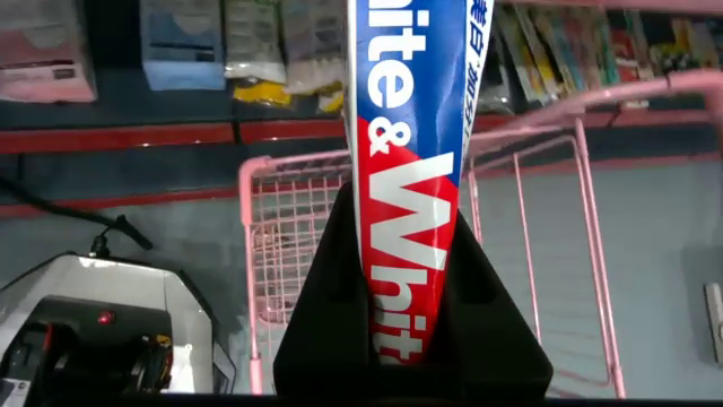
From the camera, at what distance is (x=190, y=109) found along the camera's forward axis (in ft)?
2.078

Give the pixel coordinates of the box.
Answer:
(412, 158)

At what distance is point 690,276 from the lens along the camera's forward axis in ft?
4.932

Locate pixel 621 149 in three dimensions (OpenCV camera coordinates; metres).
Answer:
(1.003, -0.212, 1.392)

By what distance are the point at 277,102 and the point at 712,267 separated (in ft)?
6.246

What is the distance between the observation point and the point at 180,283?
2.751 ft

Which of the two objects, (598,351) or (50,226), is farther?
(598,351)

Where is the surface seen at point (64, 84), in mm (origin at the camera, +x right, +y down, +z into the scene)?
(-458, -189, 566)

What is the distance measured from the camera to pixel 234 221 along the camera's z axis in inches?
42.44

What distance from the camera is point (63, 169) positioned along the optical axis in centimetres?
92.8

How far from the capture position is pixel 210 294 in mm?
1045

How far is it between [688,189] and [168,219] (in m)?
2.001

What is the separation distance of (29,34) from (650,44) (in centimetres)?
131.3

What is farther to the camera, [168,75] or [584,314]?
[584,314]

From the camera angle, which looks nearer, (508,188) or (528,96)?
(528,96)

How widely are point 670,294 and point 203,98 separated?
1.824 m

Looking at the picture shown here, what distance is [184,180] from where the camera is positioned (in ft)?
3.259

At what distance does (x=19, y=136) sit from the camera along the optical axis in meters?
0.581
